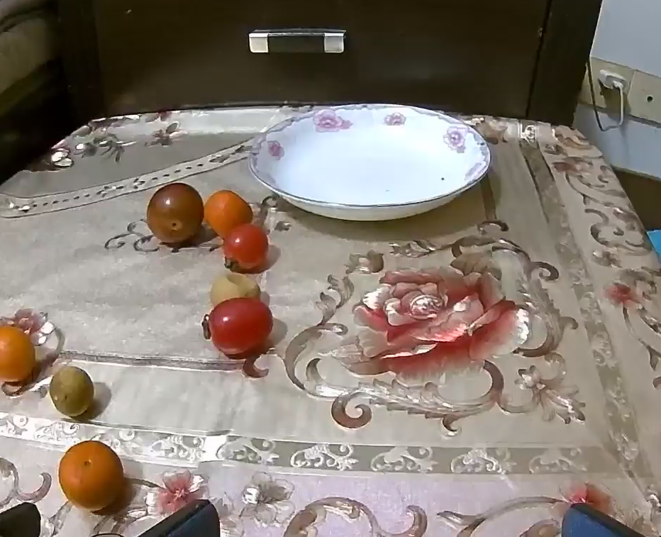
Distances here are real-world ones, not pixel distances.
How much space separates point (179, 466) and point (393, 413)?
0.10 m

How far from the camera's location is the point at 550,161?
44.4 centimetres

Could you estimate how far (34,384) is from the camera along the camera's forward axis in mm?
265

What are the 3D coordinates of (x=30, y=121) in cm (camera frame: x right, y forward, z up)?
(-33.0, 49.8, 17.7)

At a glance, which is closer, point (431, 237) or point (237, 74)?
point (431, 237)

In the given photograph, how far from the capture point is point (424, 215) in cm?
37.5

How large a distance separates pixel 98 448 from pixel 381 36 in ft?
1.38

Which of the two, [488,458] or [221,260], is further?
[221,260]

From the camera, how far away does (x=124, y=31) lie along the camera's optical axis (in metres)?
0.49

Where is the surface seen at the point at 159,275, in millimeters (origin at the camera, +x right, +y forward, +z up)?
(-113, 337, -1)

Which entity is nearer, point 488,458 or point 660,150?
point 488,458

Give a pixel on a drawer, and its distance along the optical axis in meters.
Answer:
[324,21], 0.465 meters

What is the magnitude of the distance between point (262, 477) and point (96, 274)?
0.664 feet

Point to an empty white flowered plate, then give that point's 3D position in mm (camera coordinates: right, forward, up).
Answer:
[370,163], at (31, 428, 87)

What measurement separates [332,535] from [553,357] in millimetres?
151

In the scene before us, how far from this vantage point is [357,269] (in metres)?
0.33

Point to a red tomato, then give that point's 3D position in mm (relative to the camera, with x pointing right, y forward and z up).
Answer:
[242,326], at (-45, 267, -29)

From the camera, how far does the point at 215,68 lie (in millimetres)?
507

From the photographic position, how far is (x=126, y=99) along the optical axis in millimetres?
536

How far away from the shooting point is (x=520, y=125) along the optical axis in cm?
48.1
